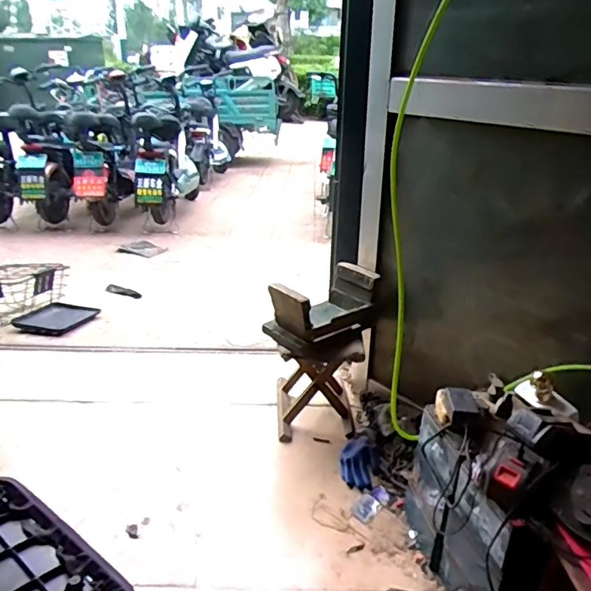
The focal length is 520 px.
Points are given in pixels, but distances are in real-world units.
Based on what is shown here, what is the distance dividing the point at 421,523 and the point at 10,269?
77.75 inches

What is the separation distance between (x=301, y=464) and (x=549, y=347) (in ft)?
2.208

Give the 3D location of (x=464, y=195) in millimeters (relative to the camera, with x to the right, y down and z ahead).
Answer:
(391, -231, 1201)

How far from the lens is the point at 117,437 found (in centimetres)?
151.4

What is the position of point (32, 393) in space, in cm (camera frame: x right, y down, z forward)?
(-85.9, 32.2, 169.8)

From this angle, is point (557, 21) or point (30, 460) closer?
point (557, 21)

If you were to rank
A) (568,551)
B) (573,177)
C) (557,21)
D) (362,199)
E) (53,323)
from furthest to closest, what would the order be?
(53,323) > (362,199) > (573,177) > (557,21) > (568,551)

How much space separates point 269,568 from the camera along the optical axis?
1.060 meters

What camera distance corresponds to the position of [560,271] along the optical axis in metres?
1.144

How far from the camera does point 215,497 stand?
1.244 metres

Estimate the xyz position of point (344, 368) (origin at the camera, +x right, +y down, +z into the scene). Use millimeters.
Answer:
(160, 242, 1711)

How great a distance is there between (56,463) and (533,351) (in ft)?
4.183

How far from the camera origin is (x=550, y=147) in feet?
3.482

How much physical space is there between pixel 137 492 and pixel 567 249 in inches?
45.06

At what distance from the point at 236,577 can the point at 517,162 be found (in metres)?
1.036

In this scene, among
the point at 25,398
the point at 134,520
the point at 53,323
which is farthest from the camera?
the point at 53,323

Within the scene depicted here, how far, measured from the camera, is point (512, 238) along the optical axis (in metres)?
1.184

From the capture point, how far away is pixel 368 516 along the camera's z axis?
119.6 cm

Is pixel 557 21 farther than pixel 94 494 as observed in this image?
No

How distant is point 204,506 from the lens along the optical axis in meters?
1.215

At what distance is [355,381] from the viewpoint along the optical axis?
5.309 feet

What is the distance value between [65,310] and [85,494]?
1211mm

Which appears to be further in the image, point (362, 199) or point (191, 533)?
point (362, 199)
